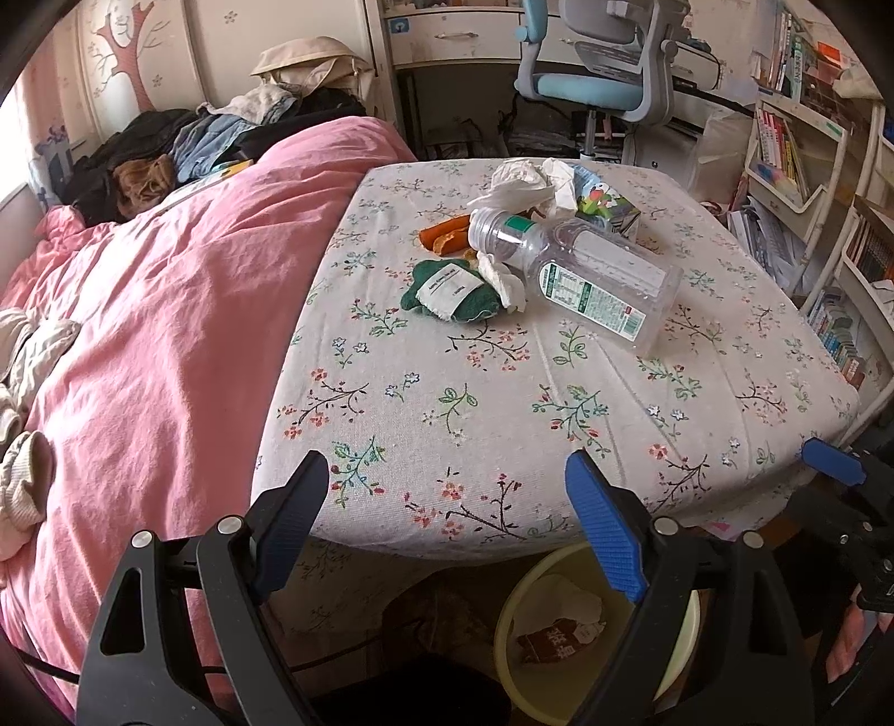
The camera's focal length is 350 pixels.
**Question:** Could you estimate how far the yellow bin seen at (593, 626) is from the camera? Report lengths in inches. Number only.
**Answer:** 14.4

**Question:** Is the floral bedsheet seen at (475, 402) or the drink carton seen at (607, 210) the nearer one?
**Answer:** floral bedsheet

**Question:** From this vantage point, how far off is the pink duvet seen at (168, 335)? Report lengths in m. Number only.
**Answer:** 0.208

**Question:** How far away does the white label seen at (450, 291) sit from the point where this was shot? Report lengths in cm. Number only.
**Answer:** 22.7

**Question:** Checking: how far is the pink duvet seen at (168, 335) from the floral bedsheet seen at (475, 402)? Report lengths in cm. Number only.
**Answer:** 24.2

